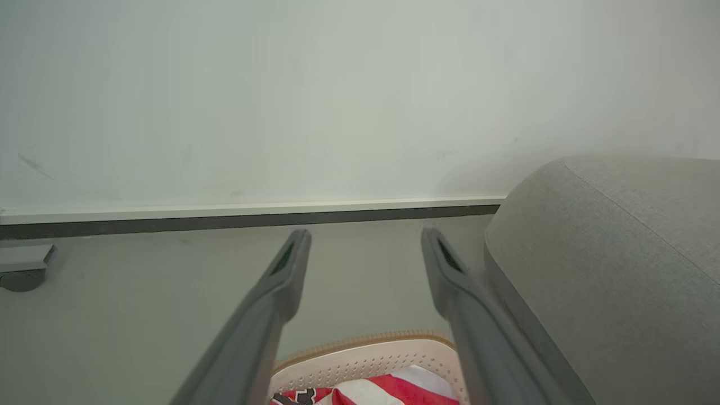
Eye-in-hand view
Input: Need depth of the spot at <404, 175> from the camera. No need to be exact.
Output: 669 mm.
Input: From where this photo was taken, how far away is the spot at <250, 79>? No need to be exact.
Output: 453 mm.
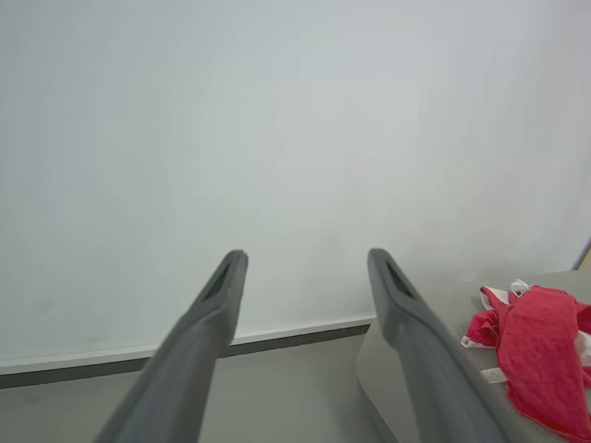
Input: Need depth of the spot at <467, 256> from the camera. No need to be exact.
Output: 995 mm.
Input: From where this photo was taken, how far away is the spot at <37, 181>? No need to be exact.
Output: 431 mm.
